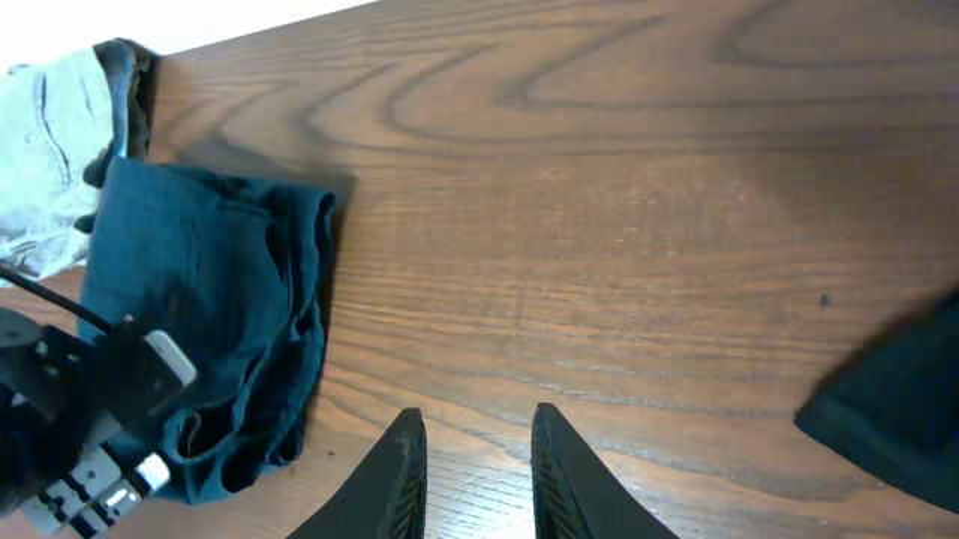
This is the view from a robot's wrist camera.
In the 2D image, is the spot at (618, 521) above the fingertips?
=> no
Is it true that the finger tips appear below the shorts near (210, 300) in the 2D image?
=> yes
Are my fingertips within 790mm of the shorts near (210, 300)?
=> yes
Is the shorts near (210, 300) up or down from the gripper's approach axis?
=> down
